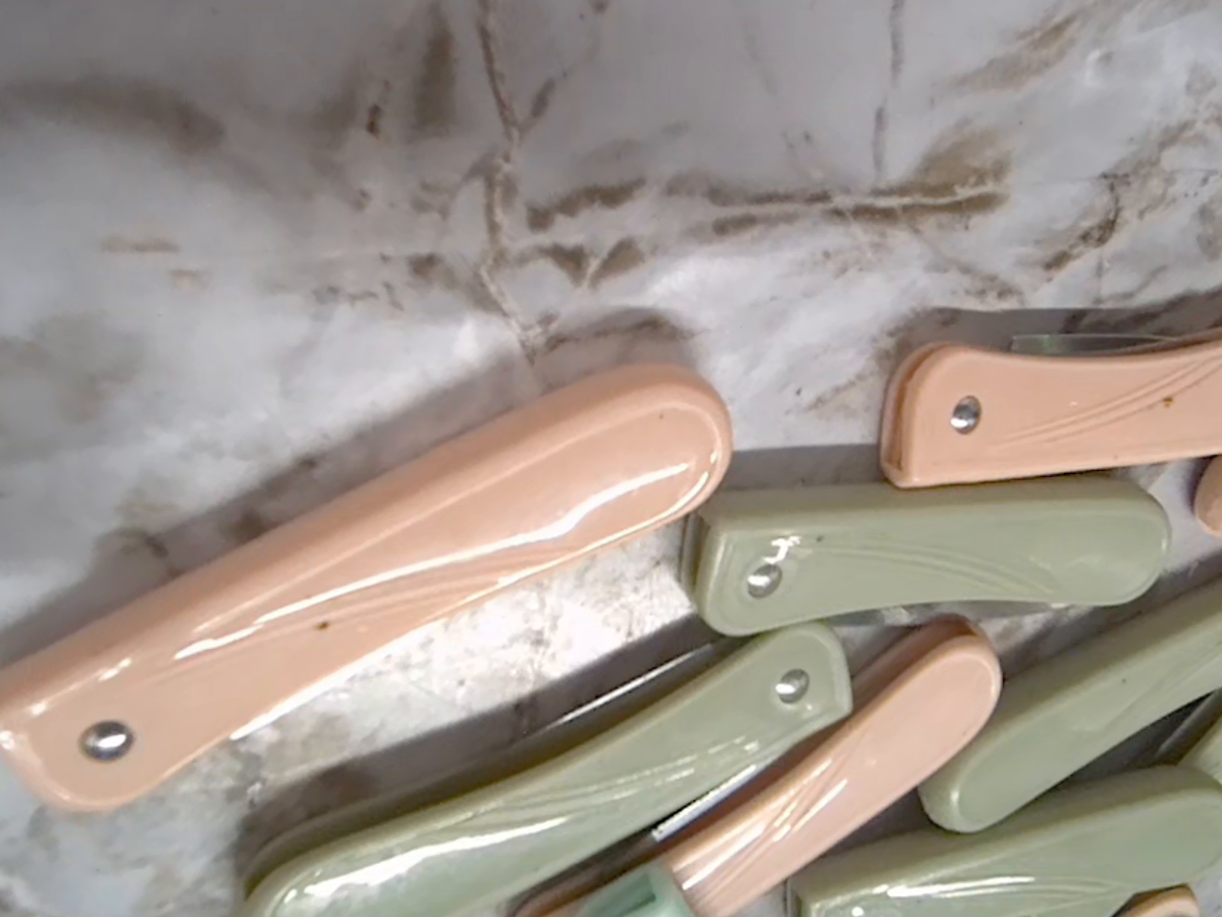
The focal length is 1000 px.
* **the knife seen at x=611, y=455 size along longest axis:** 0.10 m
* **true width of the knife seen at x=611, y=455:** 0.02 m
